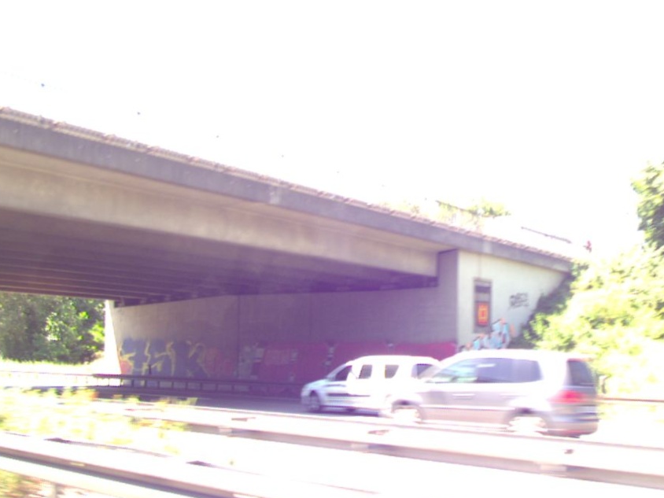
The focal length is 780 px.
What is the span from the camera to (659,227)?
1410 inches

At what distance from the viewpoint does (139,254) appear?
28.1 meters

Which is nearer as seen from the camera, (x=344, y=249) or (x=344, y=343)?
(x=344, y=249)

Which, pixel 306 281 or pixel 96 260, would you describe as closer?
pixel 96 260

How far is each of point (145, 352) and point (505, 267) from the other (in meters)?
23.3

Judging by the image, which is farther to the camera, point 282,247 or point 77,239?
point 282,247

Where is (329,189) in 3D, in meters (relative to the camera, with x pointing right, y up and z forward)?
(-0.03, 1.82, 25.44)

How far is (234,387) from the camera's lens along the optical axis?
37.7 m

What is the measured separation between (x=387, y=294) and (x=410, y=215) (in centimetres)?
586

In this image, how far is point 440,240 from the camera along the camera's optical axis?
29.7 metres

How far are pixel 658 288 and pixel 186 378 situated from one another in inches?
999

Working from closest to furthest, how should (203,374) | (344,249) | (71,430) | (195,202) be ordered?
1. (71,430)
2. (195,202)
3. (344,249)
4. (203,374)

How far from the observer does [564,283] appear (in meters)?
37.8

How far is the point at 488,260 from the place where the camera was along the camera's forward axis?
3285cm

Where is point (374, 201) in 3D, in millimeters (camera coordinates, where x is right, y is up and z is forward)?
(1490, 1574, 27403)

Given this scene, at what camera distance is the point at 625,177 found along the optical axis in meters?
37.8

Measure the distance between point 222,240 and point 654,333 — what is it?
18.4 meters

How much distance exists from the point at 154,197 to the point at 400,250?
36.6ft

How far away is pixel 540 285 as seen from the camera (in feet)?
119

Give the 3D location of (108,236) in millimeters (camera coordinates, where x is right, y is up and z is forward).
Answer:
(-6585, 318, 24083)

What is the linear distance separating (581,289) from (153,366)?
24.7 metres

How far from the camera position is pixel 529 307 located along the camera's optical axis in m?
35.3

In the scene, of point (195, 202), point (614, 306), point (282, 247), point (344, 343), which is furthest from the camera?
point (344, 343)
